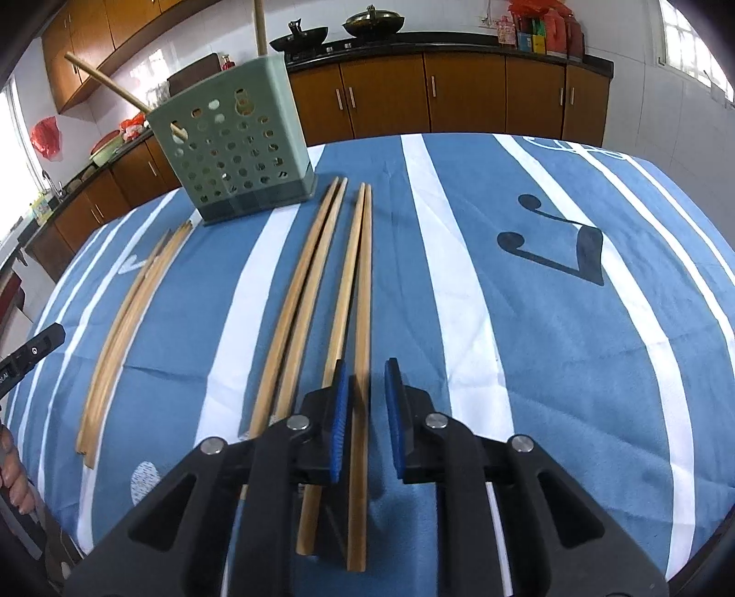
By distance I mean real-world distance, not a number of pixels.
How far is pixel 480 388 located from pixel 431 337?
3.7cm

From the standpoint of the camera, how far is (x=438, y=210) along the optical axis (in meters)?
0.211

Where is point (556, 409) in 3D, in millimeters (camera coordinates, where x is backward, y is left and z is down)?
(-104, -90, 52)

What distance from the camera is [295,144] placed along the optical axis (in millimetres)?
214

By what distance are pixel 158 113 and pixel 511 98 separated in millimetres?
1524

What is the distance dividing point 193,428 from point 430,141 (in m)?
0.378

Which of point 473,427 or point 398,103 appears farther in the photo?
point 398,103

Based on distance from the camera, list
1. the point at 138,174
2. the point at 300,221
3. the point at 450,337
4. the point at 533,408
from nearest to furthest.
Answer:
the point at 533,408, the point at 450,337, the point at 300,221, the point at 138,174

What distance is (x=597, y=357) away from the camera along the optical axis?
0.370 ft

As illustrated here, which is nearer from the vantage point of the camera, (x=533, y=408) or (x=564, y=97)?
(x=533, y=408)

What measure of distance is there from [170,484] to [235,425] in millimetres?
82

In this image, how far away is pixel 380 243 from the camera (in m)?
0.195

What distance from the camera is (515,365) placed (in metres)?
0.123

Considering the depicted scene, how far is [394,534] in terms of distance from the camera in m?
0.085

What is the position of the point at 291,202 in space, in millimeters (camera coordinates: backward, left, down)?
(-251, 71, -92)

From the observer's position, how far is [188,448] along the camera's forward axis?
0.116 metres

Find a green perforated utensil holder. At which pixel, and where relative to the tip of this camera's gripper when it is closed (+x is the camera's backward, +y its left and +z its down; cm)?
(239,152), offset (-7.8, 11.3, -16.7)

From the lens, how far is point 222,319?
6.79 inches
